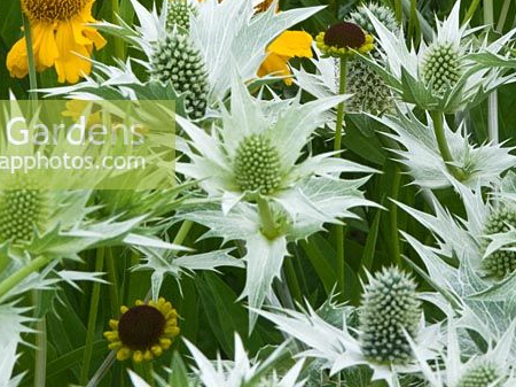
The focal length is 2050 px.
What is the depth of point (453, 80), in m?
0.805
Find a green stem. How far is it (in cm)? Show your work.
Position in the image: (338, 148)
Opposite edges: (341, 293), (343, 56)
Size in the image = √((343 - 341)² + (293 - 56)²) = 237 px
Actual size ≈ 9.4 cm
Distance = focal length × actual size / size in the image = 2050 × 9.4 / 237 = 81.3 cm
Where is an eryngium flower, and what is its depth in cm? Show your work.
Position in the image: (389, 316)
Opposite edges: (384, 363), (393, 266)
Size in the image = √((393 - 384)² + (363 - 266)²) = 97 px
Actual size ≈ 3.4 cm
Distance = focal length × actual size / size in the image = 2050 × 3.4 / 97 = 71.9 cm
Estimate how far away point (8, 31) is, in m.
0.964
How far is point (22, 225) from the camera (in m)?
0.704
